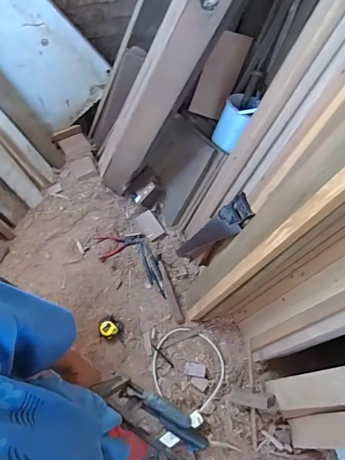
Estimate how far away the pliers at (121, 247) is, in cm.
151.6
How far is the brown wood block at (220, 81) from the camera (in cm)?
147.5
